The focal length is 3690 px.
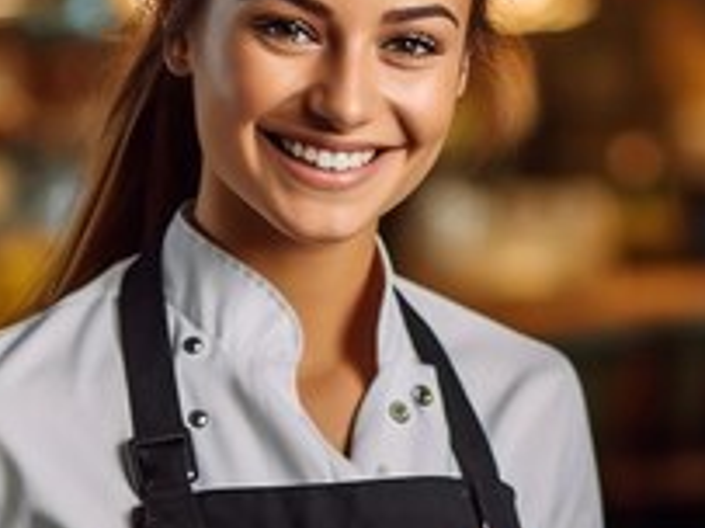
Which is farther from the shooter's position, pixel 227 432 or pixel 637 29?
pixel 637 29

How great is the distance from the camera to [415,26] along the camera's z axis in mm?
2167

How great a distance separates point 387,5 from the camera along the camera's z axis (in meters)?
2.15

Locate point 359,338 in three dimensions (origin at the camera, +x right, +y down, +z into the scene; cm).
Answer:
(0, 5, 229)

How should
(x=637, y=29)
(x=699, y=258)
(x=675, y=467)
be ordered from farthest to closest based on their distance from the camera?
(x=637, y=29) > (x=699, y=258) > (x=675, y=467)

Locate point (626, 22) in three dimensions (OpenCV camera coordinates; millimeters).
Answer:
(1288, -1133, 17384)

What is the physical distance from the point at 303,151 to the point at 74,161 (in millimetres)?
10990

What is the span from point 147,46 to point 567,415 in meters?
0.36

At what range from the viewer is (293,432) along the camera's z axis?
2.20 m

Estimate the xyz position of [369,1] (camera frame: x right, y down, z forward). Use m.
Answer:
(0.01, -0.15, 2.15)

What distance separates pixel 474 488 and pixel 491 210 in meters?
11.5

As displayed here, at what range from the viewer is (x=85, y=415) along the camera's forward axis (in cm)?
217

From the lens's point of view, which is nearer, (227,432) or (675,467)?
(227,432)

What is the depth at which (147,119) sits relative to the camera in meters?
2.41

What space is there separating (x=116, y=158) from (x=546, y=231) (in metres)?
10.7

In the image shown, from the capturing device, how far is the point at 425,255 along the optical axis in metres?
12.6

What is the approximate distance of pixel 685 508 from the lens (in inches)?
357

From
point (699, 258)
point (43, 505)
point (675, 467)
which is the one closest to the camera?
point (43, 505)

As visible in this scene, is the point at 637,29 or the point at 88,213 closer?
the point at 88,213

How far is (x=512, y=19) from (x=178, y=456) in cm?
50

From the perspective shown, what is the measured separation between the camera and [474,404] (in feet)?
7.65

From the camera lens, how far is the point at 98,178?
2.44m

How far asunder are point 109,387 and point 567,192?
1256cm
